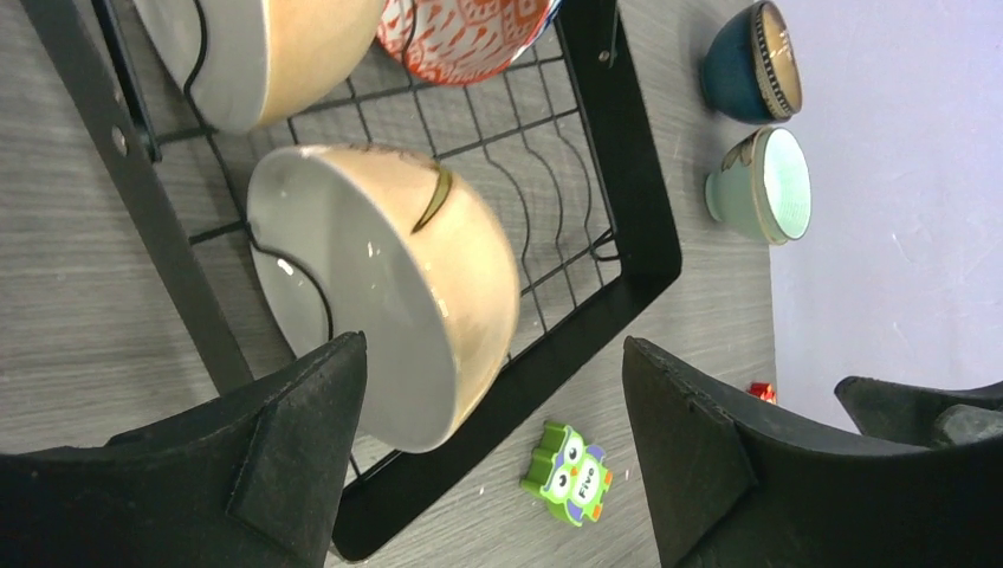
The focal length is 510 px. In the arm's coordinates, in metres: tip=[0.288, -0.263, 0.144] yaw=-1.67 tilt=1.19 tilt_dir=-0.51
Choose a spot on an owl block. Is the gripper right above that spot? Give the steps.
Owl block: at (569, 478)
Going straight down, the gripper lands at: (476, 348)
Gap right in the image ~ 0.176 m
Gap up in the image ~ -0.081 m
Image right, in the arm's axes = (cos(yaw), sin(yaw)) = (cos(-1.67), sin(-1.67)) = (-0.099, -0.995)
Image up, in the arm's axes = (-sin(yaw), cos(yaw)) = (0.995, -0.099)
Move = gap right * image right + gap up * image up = 0.176 * (-0.099, -0.995) + (-0.081) * (0.995, -0.099) = (-0.098, -0.167) m
New position = tip + move = (0.288, -0.263) + (-0.098, -0.167) = (0.190, -0.430) m
Distance to move = sqrt((-0.098)**2 + (-0.167)**2) = 0.194 m
Lined up (within 0.02 m)? 0.194 >= 0.02, so no
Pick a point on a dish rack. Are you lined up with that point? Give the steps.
Dish rack: at (558, 162)
Going straight down, the gripper lands at: (476, 348)
Gap right in the image ~ 0.162 m
Gap up in the image ~ 0.132 m
Image right, in the arm's axes = (cos(yaw), sin(yaw)) = (cos(-1.67), sin(-1.67)) = (-0.099, -0.995)
Image up, in the arm's axes = (-sin(yaw), cos(yaw)) = (0.995, -0.099)
Move = gap right * image right + gap up * image up = 0.162 * (-0.099, -0.995) + 0.132 * (0.995, -0.099) = (0.115, -0.174) m
New position = tip + move = (0.288, -0.263) + (0.115, -0.174) = (0.403, -0.437) m
Distance to move = sqrt(0.115**2 + (-0.174)**2) = 0.209 m
Lined up (within 0.02 m)? 0.209 >= 0.02, so no
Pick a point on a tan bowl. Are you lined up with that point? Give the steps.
Tan bowl: at (374, 221)
Going straight down, the gripper lands at: (476, 348)
Gap right in the image ~ -0.033 m
Gap up in the image ~ 0.035 m
Image right, in the arm's axes = (cos(yaw), sin(yaw)) = (cos(-1.67), sin(-1.67)) = (-0.099, -0.995)
Image up, in the arm's axes = (-sin(yaw), cos(yaw)) = (0.995, -0.099)
Move = gap right * image right + gap up * image up = -0.033 * (-0.099, -0.995) + 0.035 * (0.995, -0.099) = (0.038, 0.029) m
New position = tip + move = (0.288, -0.263) + (0.038, 0.029) = (0.326, -0.234) m
Distance to move = sqrt(0.038**2 + 0.029**2) = 0.048 m
Lined up (within 0.02 m)? 0.048 >= 0.02, so no
